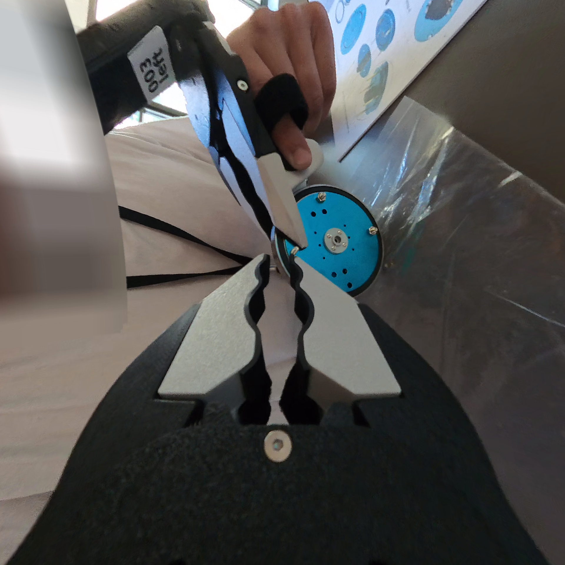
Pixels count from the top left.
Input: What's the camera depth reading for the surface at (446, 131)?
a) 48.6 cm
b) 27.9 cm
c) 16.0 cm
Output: c) 16.0 cm
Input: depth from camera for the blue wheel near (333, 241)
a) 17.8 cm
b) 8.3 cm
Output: a) 17.8 cm
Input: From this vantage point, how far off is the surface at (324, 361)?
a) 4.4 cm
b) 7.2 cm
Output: b) 7.2 cm
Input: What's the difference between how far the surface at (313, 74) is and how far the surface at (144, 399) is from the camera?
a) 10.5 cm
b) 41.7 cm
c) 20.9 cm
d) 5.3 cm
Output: a) 10.5 cm
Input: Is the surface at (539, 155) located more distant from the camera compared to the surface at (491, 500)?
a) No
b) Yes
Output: b) Yes
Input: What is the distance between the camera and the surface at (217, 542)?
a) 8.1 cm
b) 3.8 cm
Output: b) 3.8 cm
